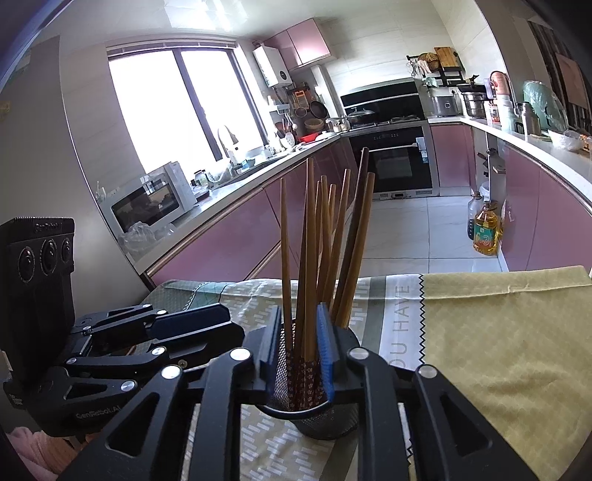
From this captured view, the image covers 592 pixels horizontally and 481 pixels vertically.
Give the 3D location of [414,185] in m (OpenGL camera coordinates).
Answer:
(1.178, 0.704, -1.976)

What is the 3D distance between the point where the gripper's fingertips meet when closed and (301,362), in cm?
5.6

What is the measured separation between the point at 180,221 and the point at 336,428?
90.7cm

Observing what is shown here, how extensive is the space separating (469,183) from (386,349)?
2281 mm

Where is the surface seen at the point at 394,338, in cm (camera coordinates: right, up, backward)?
(11.1, -9.4, -23.0)

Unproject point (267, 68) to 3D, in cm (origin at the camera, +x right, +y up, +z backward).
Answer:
(-30.8, 197.1, -176.7)

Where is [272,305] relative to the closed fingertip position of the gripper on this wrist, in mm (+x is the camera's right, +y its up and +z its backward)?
(-40, -40, -221)

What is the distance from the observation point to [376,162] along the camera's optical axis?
2.029 meters

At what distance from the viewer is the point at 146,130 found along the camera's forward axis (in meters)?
1.096

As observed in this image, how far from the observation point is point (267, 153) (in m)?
1.940

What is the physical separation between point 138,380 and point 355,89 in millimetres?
2789

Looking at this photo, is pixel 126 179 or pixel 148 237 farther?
pixel 126 179

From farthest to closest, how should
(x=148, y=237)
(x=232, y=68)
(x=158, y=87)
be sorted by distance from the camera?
(x=232, y=68) > (x=158, y=87) > (x=148, y=237)

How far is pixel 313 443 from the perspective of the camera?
162mm

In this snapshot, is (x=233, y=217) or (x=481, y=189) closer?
(x=233, y=217)

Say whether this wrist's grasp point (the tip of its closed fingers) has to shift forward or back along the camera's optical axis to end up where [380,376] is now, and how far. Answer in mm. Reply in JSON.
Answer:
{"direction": "back", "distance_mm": 65}

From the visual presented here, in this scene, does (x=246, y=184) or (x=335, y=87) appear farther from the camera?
(x=335, y=87)

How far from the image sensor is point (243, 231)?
1.010 m

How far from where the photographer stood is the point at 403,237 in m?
1.612

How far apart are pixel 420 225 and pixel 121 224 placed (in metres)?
1.950

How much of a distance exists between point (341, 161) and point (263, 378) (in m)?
2.251

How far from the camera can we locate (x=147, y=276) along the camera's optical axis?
24.51 inches

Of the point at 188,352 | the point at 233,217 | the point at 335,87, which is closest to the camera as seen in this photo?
the point at 188,352

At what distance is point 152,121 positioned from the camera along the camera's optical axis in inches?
44.18

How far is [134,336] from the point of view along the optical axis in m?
0.124

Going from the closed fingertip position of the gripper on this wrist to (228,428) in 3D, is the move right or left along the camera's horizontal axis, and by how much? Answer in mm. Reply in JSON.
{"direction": "left", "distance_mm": 19}

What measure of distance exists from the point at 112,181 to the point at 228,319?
1.330 meters
